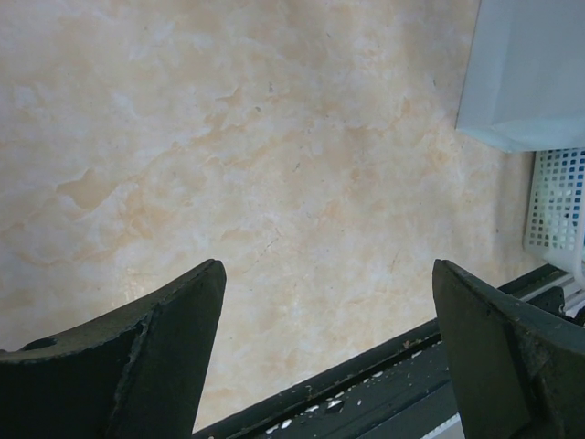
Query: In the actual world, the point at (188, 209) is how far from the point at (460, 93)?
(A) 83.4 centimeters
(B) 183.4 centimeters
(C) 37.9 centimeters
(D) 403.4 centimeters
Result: C
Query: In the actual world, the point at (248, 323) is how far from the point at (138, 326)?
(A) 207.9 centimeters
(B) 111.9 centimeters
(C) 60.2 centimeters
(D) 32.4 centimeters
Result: D
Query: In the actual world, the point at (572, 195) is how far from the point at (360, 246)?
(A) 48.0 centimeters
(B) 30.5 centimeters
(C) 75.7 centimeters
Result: B
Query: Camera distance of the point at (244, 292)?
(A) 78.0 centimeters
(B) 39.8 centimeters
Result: B
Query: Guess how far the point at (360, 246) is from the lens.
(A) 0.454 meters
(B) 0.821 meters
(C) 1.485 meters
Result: A
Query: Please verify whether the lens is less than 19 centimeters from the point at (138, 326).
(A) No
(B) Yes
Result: B
